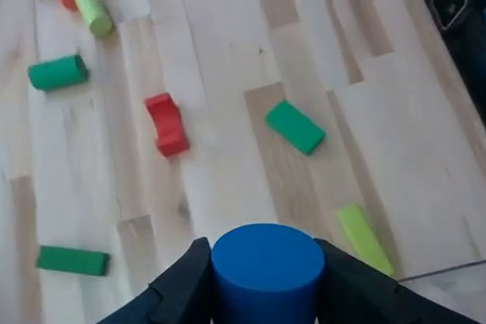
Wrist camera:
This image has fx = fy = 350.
> Compare the depth of the blue cylinder seen at <269, 261> and the green bar seen at <59, 259>. Which is farther?
the green bar
> Using depth, how far is the green cylinder seen at <59, 74> from the blue cylinder seen at <269, 261>? Say it as you would aloud.
forty-two centimetres
> Does the green cylinder seen at <59, 74> fit in 2 centimetres of space side to side?
no
> Along whichever side is longest, how long is the green cylinder seen at <59, 74>? Say it as you would aloud.
seven centimetres
